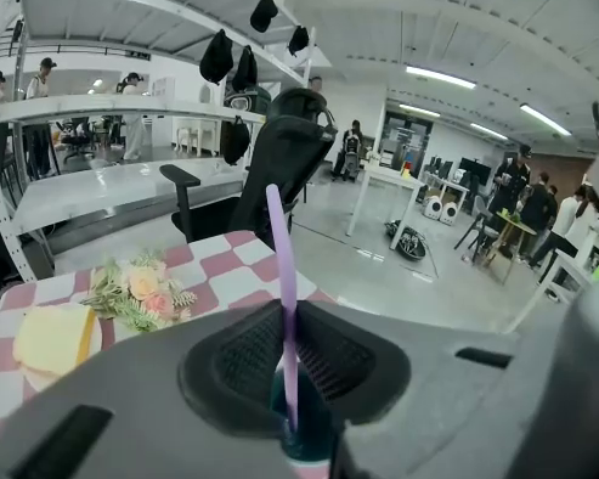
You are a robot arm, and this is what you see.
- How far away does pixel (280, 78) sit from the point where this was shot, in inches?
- roughly 46.4 in
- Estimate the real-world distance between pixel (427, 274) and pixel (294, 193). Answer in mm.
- roughly 1602 mm
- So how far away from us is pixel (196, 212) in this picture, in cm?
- roughly 92.7 cm
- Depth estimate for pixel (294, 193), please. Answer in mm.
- roughly 895 mm
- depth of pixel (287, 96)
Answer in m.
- roughly 0.459 m
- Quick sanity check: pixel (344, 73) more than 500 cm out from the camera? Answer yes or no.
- no
